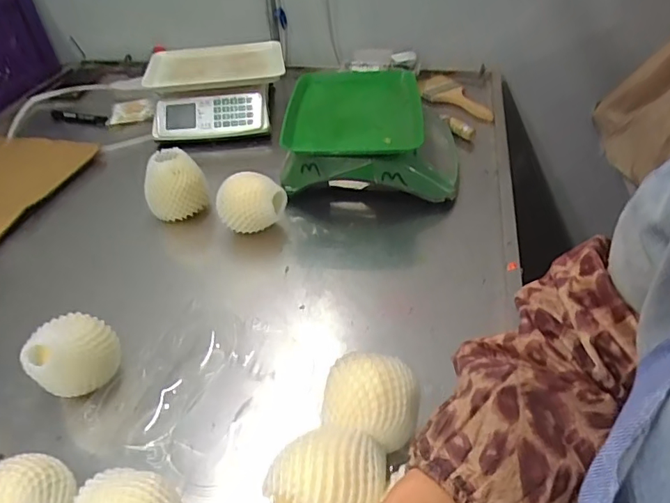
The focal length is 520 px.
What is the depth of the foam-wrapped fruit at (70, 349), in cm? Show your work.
Opposite edges: (19, 354), (121, 354)
Real span ≈ 11.2 cm
Apparent span = 121 - 19 = 102 px
Depth = focal length · real span / apparent span = 520 · 11.2 / 102 = 57.1 cm
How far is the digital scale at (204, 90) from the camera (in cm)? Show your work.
Opposite edges: (141, 85), (285, 71)
Real span ≈ 30.1 cm
Apparent span = √((285 - 141)² + (85 - 71)²) = 145 px
Depth = focal length · real span / apparent span = 520 · 30.1 / 145 = 107.9 cm
